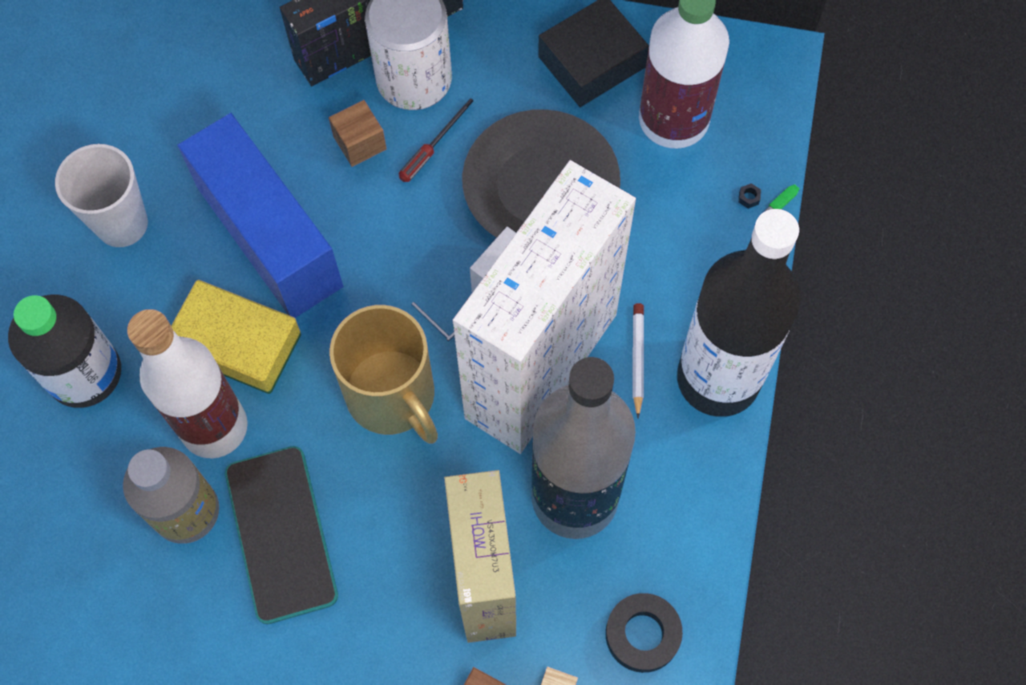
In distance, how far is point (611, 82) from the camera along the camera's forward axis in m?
1.335

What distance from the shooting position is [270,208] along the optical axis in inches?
47.50

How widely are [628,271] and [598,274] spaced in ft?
0.663

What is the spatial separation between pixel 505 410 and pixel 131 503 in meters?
0.308

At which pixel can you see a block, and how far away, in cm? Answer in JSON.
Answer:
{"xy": [357, 133], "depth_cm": 128.7}

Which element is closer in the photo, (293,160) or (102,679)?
(102,679)

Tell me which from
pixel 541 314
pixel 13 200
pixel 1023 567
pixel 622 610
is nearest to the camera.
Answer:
pixel 541 314

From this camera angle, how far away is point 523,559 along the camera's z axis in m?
1.179

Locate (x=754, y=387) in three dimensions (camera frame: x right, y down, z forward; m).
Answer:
(0.205, 0.038, 1.169)

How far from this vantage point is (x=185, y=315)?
48.13 inches

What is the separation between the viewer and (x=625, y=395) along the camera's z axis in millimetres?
1232

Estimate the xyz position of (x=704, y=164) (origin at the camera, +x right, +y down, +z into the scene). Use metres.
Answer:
(0.183, -0.170, 1.317)

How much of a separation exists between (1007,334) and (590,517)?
1074 millimetres

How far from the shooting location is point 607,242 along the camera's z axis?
1.040m

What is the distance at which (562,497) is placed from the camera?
3.509 ft

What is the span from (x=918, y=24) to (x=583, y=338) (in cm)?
124.0

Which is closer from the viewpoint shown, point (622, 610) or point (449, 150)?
point (622, 610)

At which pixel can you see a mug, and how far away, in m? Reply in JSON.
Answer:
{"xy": [382, 365], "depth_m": 1.239}

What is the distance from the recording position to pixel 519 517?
3.910 feet
